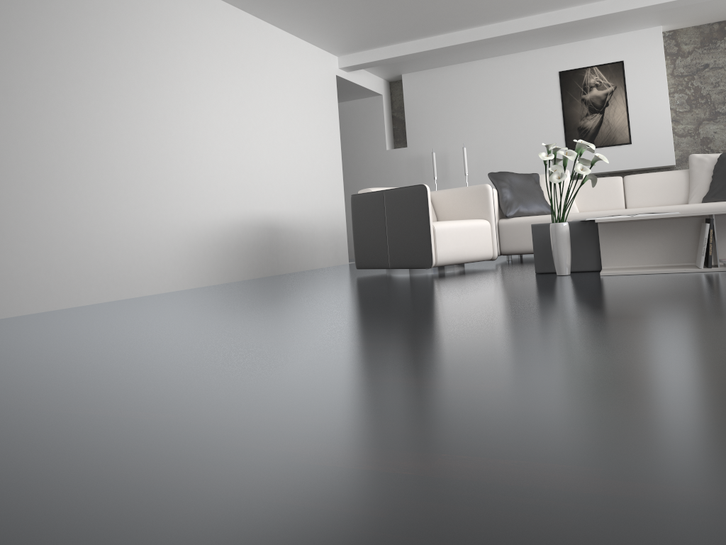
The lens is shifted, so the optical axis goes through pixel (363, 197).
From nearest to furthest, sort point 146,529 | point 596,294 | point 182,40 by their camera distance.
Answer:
point 146,529 → point 596,294 → point 182,40

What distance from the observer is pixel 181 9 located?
509 cm

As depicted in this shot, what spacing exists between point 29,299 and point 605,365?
11.1ft

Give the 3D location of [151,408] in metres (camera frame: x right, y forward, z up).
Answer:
(-0.43, 1.27, -0.43)

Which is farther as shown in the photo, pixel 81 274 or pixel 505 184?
pixel 505 184

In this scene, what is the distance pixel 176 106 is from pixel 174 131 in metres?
0.21

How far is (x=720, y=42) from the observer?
23.8ft

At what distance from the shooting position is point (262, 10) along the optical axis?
19.3ft

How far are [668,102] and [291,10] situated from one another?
4.45 metres

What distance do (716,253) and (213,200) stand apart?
12.1 feet

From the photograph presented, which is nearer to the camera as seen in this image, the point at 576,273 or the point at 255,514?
the point at 255,514

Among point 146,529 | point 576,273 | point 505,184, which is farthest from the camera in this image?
point 505,184

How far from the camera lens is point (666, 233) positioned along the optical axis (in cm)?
362

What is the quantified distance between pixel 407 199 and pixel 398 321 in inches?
94.7

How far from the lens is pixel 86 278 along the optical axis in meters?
4.01

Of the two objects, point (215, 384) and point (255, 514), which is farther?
point (215, 384)

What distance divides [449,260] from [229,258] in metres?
1.94

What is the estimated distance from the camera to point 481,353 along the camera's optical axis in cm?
159

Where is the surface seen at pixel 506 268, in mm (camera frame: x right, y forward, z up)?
(1064, 4627, -526)

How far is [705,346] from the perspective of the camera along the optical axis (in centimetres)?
148

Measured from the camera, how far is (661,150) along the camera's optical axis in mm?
7227

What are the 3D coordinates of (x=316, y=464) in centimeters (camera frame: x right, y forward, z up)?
(-7, 89, -38)

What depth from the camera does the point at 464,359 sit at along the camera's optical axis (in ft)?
5.01
